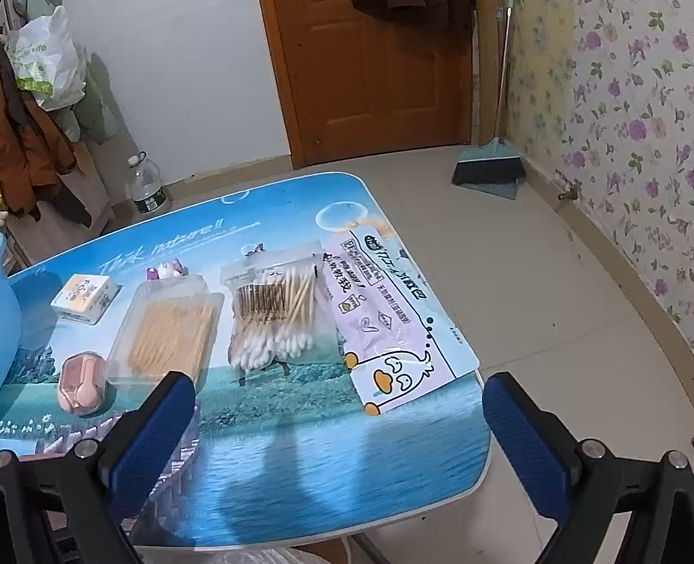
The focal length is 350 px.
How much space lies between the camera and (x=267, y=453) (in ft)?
0.564

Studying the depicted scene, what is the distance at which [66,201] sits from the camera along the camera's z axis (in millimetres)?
1055

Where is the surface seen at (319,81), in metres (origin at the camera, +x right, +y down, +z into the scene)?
(-0.115, -0.874, 1.341)

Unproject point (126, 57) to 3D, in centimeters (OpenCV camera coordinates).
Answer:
(-96.0, -97.3, 106.1)

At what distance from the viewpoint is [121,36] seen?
0.986 metres

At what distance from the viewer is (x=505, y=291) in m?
0.961

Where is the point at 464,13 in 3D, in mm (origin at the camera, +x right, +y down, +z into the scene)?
(494, -1097, 1064)

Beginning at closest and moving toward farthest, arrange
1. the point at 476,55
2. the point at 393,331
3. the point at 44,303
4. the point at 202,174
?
1. the point at 393,331
2. the point at 44,303
3. the point at 476,55
4. the point at 202,174

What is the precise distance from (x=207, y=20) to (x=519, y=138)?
56.46 inches

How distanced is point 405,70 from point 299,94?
1.602ft

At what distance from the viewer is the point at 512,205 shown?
4.084ft

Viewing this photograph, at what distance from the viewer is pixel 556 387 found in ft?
2.384

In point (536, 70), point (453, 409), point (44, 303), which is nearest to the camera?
point (453, 409)

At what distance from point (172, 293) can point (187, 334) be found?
0.180 ft

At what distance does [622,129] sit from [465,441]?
1.086 metres

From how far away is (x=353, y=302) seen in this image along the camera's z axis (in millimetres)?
235

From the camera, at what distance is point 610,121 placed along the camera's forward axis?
2.512ft

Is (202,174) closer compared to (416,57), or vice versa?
(416,57)

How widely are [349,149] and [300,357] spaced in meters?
1.542

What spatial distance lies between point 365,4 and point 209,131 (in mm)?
896

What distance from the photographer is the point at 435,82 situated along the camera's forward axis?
1.404m

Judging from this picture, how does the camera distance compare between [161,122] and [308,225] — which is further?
[161,122]

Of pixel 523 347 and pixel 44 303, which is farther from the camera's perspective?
pixel 523 347
